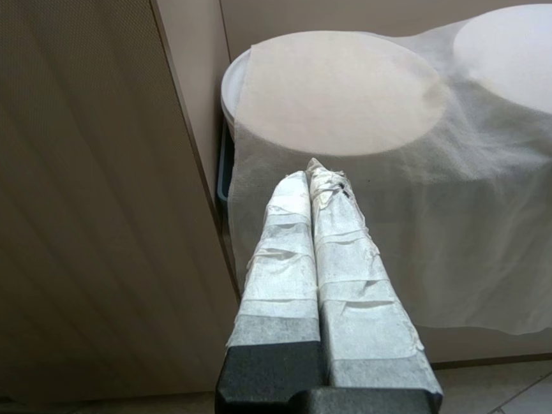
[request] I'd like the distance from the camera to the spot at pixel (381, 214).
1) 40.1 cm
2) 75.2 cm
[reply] 1
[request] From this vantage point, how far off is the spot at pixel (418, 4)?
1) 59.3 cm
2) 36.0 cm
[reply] 1
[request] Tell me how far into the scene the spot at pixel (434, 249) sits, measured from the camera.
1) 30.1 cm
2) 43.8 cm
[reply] 2
